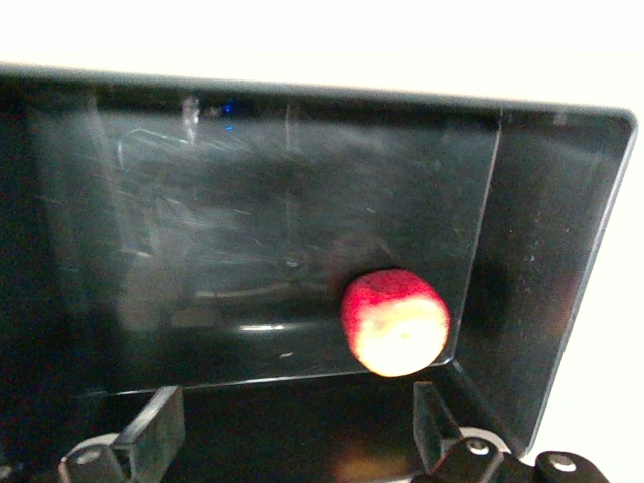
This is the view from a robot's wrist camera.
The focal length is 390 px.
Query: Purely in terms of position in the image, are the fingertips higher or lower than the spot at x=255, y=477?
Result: higher
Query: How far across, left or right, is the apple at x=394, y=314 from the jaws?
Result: right: 5.6 centimeters
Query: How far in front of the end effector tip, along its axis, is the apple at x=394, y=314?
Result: 9.6 centimeters
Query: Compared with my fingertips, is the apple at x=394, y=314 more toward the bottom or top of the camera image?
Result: top
